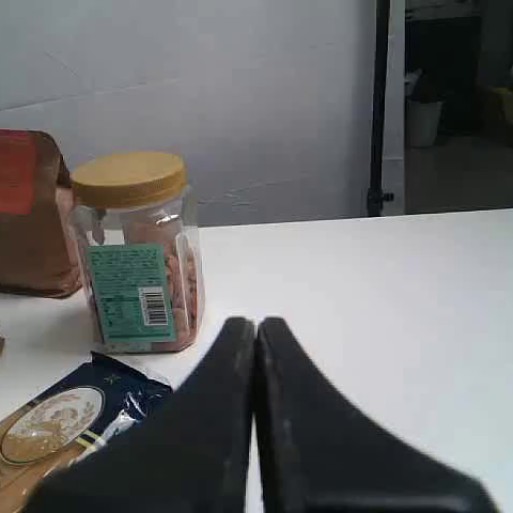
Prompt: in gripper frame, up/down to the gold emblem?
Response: That's 17.8 centimeters down, gripper frame.

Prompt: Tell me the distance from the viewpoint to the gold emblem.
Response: About 36.3 centimeters from the camera.

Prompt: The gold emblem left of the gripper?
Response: Yes

